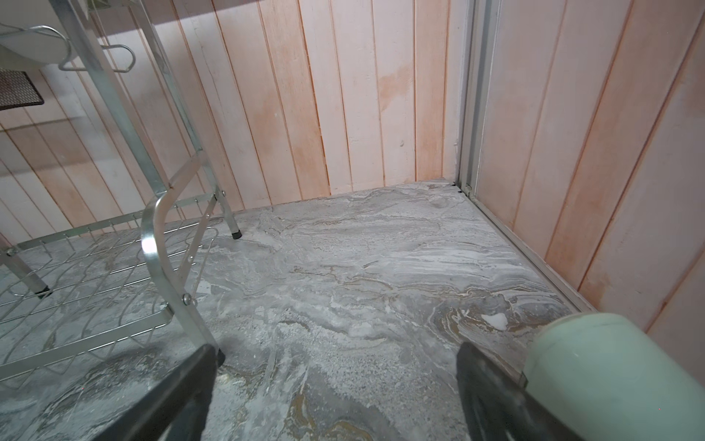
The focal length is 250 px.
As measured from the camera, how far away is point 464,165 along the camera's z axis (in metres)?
0.489

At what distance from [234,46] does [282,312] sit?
0.427 metres

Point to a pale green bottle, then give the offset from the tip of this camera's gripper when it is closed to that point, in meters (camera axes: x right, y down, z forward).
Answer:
(610,381), offset (0.129, 0.021, 0.020)

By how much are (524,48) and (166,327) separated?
0.576 metres

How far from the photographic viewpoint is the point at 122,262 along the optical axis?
443 mm

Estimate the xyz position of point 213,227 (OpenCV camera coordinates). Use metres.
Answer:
(-0.243, 0.021, 0.493)

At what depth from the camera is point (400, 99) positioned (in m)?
0.465

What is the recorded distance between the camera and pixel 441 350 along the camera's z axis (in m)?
0.222

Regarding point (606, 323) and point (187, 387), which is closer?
point (187, 387)

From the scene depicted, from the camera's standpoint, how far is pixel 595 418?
0.375ft

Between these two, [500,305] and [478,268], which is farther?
[478,268]

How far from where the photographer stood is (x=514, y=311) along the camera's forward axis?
24.0 cm

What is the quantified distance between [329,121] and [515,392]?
47.7 centimetres

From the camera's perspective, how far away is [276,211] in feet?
1.655

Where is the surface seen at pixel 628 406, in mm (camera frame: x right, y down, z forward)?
(127, 77, 107)

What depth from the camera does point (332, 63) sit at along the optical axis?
441 millimetres

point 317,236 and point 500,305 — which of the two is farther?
point 317,236

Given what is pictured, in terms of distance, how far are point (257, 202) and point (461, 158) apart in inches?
17.35
